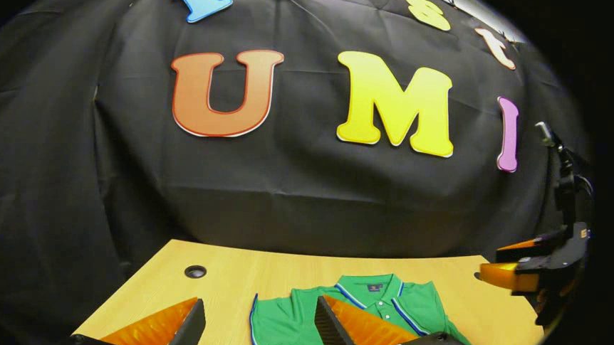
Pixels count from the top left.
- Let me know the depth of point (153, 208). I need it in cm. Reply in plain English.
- Point (153, 208) lies at roughly 53.0 cm from the camera.
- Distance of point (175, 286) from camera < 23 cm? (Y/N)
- N
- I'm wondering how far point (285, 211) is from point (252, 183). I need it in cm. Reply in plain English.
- The distance separating point (252, 183) and point (285, 211) is roughly 11.7 cm.
